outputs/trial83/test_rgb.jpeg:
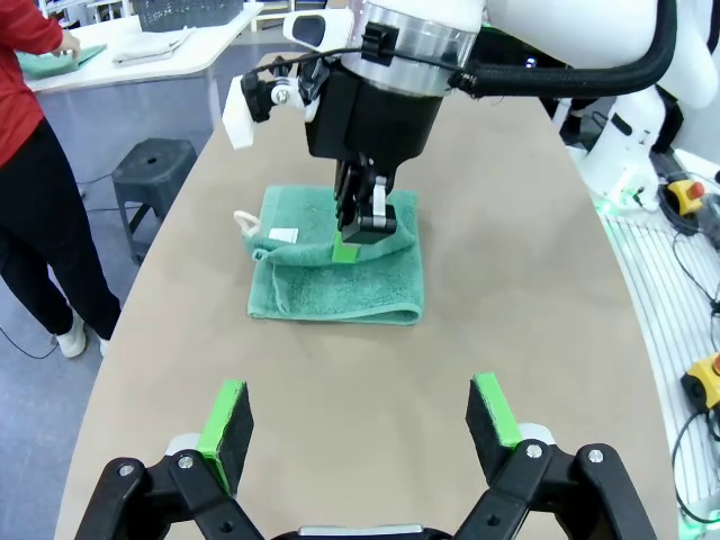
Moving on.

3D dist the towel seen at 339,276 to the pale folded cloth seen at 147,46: 0.92 metres
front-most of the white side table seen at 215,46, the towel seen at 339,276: the towel
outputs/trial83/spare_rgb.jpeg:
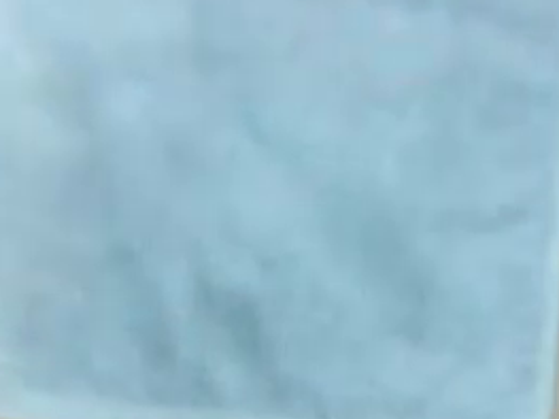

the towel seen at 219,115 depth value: 0.33 metres
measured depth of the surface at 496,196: 0.32 metres
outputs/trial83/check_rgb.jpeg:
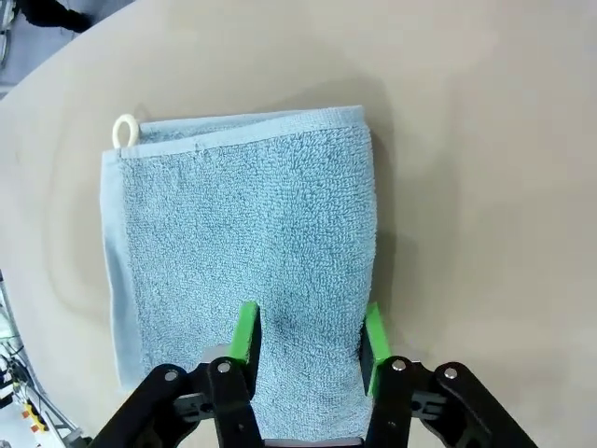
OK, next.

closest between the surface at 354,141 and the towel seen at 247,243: the surface at 354,141
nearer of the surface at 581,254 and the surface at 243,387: the surface at 243,387
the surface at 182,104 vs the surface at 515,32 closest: the surface at 515,32
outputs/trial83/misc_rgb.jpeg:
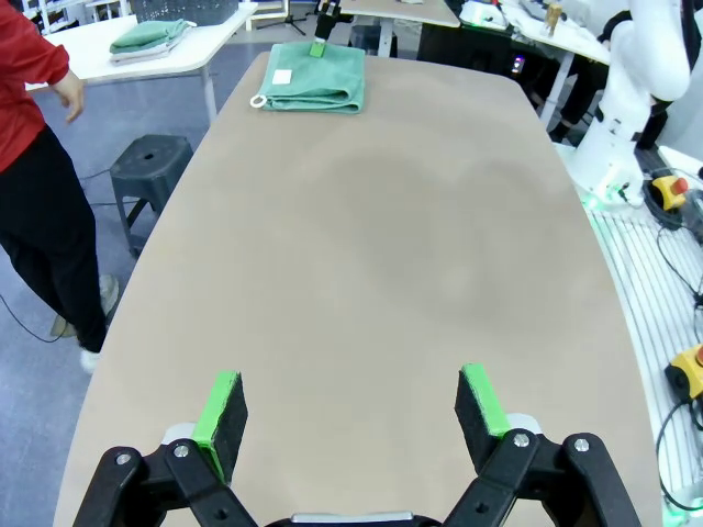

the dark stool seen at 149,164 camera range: 1.24 metres
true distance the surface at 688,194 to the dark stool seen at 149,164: 1.67 metres
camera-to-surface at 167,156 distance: 1.27 metres
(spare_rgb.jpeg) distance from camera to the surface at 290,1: 0.33 metres
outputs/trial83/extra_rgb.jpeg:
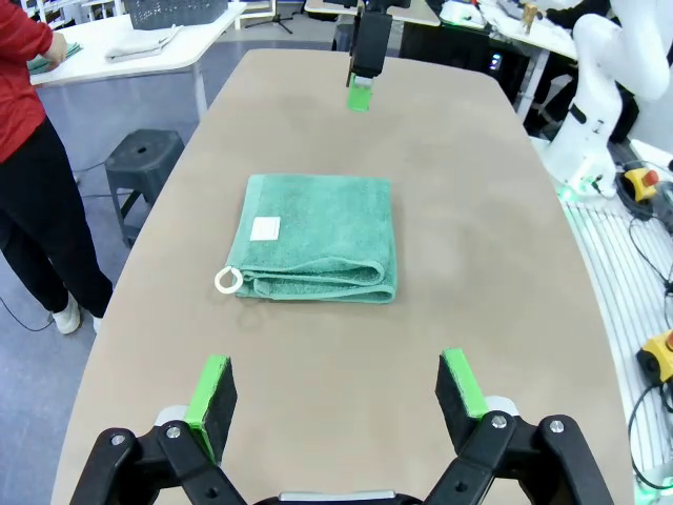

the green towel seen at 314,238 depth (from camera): 0.43 metres
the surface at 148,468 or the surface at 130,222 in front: the surface at 148,468
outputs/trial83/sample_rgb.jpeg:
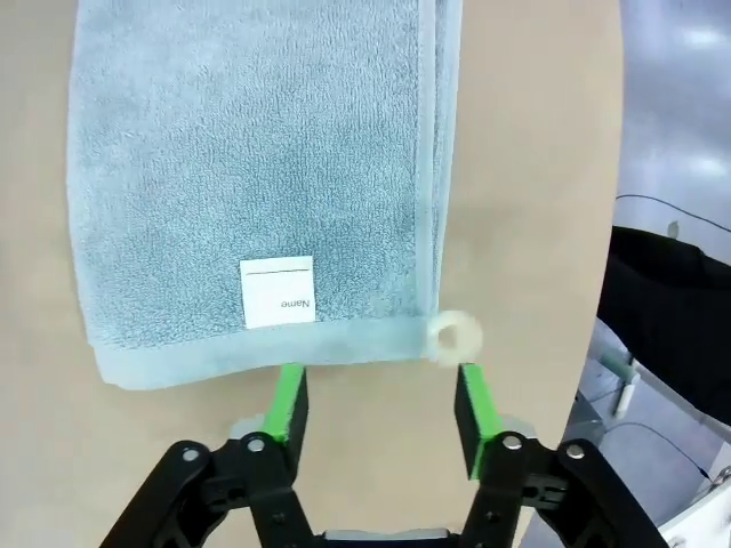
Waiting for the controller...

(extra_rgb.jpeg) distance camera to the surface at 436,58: 1.68 metres
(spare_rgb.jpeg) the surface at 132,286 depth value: 0.33 metres
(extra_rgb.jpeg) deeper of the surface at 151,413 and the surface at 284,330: the surface at 284,330
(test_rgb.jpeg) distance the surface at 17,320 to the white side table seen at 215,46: 1.40 metres
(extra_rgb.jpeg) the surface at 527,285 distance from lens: 0.43 metres
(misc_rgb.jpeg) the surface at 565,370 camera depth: 0.37 metres
